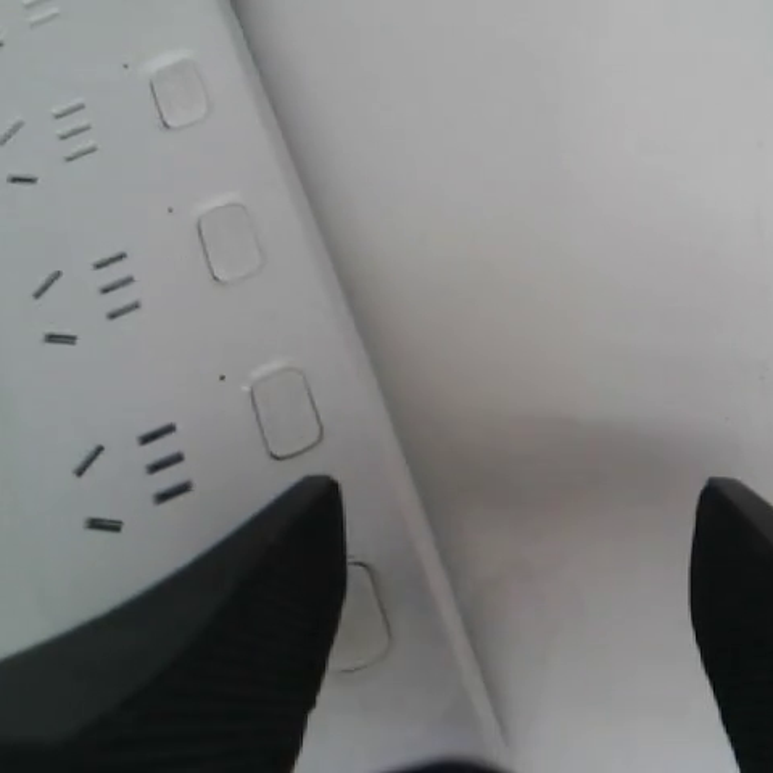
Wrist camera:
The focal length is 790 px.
### How much does the wrist need to advance for the fingertips to be even with the power strip located at (181, 366)?
Something like 5.4 centimeters.

### do i go right to grab the power strip located at (181, 366)?
No.

